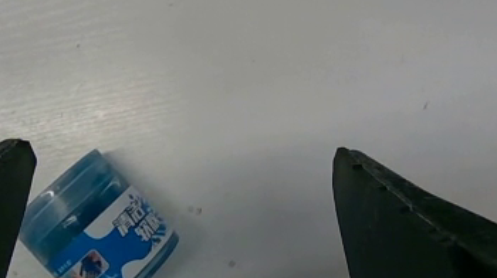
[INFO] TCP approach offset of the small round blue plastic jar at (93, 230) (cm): 4.3
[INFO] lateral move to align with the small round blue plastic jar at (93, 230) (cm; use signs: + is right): -4.9
